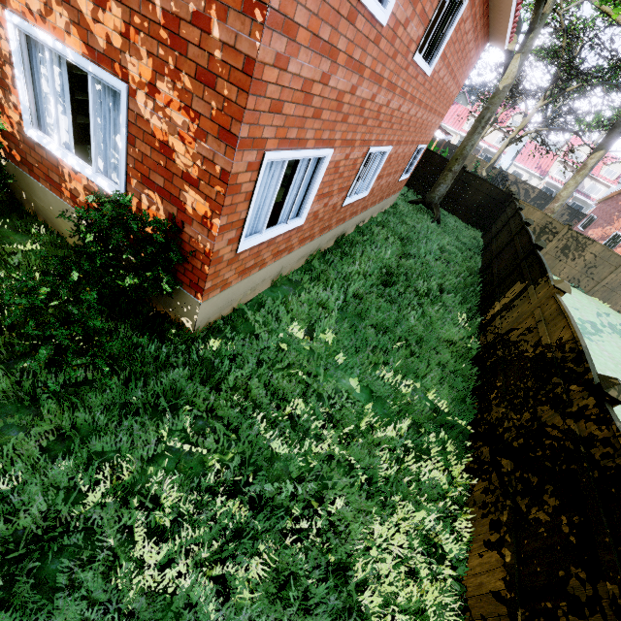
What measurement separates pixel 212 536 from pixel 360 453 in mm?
2134

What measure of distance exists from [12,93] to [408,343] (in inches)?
305

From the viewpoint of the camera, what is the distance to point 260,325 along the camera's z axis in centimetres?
546

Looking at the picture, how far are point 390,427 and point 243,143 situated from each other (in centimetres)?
419

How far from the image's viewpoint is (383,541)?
3.66m

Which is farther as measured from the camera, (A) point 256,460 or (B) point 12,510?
(A) point 256,460

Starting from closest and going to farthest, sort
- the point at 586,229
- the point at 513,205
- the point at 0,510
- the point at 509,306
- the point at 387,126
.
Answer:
the point at 0,510 → the point at 387,126 → the point at 509,306 → the point at 513,205 → the point at 586,229

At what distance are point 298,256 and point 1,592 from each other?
20.0ft

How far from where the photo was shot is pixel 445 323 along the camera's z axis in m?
7.91

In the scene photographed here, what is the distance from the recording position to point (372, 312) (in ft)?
22.5

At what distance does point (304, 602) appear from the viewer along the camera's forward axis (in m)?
2.96

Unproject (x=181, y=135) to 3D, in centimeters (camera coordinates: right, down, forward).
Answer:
(-139, -189, 335)

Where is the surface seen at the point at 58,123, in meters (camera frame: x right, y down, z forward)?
(-3.42, -2.54, 4.21)

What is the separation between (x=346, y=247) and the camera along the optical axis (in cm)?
881

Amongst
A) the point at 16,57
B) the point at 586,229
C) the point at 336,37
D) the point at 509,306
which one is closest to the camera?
the point at 336,37

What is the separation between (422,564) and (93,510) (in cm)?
360

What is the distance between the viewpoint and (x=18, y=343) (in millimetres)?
3801

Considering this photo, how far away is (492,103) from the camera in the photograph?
1342cm

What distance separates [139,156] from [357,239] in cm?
727

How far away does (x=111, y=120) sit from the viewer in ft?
12.8

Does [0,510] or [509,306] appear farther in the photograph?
[509,306]

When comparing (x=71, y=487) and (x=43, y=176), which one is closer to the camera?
(x=71, y=487)

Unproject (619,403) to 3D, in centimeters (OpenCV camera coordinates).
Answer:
(344, 103, 345)
